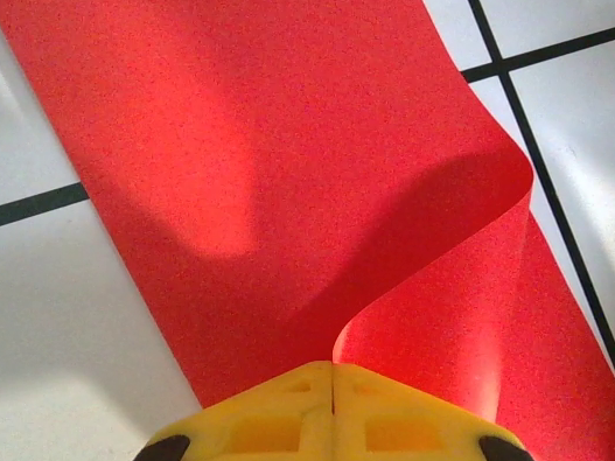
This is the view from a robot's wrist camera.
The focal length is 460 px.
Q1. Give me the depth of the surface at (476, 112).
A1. That's 4.9 inches.

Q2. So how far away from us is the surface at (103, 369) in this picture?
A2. Approximately 3.7 inches.

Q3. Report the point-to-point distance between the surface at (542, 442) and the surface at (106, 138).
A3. About 5.1 inches.

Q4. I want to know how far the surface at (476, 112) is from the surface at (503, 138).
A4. ~0.4 inches

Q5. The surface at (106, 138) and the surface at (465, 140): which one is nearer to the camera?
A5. Going with the surface at (106, 138).

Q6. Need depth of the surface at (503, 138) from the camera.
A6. Estimated at 4.9 inches.

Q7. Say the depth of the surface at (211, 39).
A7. Roughly 4.2 inches from the viewpoint.

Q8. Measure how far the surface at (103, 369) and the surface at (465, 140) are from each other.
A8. approx 4.0 inches

